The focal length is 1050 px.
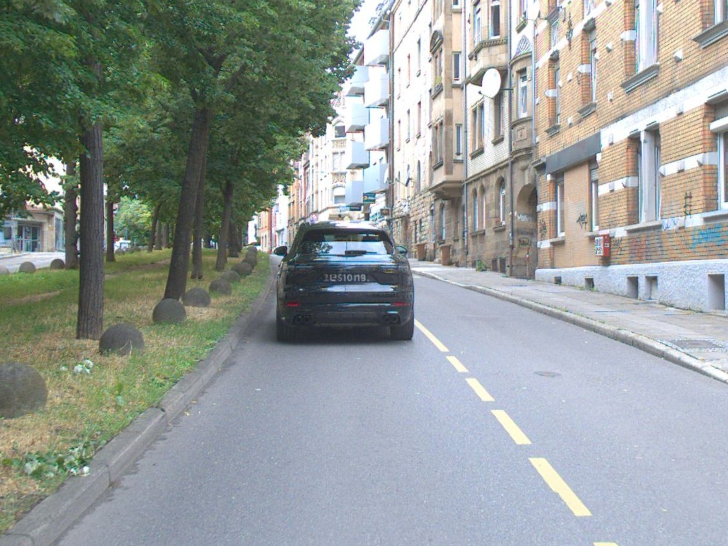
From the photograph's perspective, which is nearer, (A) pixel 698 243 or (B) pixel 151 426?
(B) pixel 151 426

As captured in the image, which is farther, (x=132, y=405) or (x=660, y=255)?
(x=660, y=255)

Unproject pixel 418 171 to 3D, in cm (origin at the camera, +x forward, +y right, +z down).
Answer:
(6015, 314, -557)

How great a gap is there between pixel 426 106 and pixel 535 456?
50.8m

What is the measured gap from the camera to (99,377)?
31.3ft

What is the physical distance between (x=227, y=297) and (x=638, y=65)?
1064cm

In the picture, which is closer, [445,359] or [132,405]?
[132,405]

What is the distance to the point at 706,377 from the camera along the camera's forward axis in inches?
477

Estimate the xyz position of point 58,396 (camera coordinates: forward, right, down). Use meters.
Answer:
(9.03, -2.58, 0.99)

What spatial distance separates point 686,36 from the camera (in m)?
20.3

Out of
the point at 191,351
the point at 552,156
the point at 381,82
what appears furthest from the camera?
the point at 381,82

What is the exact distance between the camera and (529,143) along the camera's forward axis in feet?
111

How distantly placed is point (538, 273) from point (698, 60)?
44.6 feet

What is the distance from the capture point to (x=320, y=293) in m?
14.0

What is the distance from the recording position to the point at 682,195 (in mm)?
20590

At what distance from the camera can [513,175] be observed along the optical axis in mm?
36261

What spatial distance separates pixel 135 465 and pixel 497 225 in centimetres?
3258

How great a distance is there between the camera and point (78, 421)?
7.74 meters

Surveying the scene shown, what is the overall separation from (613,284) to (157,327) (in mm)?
13850

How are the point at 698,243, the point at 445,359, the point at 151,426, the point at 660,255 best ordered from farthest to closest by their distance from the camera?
the point at 660,255
the point at 698,243
the point at 445,359
the point at 151,426

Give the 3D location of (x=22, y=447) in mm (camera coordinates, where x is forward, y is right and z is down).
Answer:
(6816, -2172, 1057)

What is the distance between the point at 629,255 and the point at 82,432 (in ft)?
60.6

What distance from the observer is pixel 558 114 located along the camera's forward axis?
103 feet
